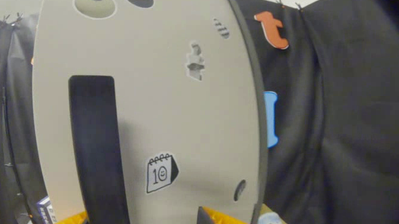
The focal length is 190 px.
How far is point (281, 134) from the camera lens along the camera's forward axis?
100.4 cm

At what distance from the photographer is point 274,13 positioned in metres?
1.024

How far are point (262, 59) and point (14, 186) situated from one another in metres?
1.493

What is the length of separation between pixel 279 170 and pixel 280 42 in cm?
82.9

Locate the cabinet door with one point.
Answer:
(179,111)

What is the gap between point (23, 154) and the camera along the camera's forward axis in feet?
1.991

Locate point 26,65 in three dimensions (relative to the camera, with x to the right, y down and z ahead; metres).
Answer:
(-0.809, -0.310, 0.651)

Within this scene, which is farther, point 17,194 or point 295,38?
point 295,38

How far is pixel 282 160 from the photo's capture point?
1006mm

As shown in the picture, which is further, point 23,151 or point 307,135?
point 307,135

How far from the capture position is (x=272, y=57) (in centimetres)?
100.4

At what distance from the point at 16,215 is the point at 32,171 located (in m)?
0.333

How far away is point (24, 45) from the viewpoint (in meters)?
0.642

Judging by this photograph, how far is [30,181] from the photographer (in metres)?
0.602

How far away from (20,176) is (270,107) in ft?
4.300

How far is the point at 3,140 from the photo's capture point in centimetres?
55.1

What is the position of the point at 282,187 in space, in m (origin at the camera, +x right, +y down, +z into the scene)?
(0.532, 0.479, 1.013)
